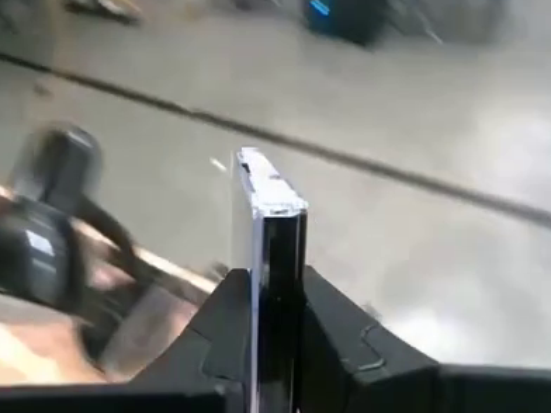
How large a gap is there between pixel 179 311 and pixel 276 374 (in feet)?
1.757

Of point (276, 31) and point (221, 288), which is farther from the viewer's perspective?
point (276, 31)

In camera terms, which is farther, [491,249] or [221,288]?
[491,249]

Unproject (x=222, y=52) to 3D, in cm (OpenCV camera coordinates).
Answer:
(-34.0, -97.3, 284.8)

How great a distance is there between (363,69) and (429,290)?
150.0 cm

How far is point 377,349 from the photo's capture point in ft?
0.223

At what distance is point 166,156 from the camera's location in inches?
84.59

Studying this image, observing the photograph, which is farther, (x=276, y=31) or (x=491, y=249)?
(x=276, y=31)

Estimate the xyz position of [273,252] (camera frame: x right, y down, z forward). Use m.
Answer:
(-0.001, 0.008, 0.084)

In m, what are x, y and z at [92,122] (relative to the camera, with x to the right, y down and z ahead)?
(-0.982, -0.448, 2.327)

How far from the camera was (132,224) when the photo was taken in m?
1.852

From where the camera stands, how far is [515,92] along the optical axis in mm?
2511

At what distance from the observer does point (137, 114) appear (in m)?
2.381

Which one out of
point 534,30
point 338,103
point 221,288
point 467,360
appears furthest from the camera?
point 534,30

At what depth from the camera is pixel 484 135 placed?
7.452 ft

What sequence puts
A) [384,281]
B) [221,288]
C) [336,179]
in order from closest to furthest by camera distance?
[221,288] < [384,281] < [336,179]

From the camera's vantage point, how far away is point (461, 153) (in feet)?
7.143

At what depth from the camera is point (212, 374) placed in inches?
2.28

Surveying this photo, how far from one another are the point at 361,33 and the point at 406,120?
0.816m

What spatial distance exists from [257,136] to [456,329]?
1230mm

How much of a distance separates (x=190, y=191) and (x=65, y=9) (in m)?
2.295

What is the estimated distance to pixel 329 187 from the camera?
2026 mm

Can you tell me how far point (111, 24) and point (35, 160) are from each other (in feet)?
10.511
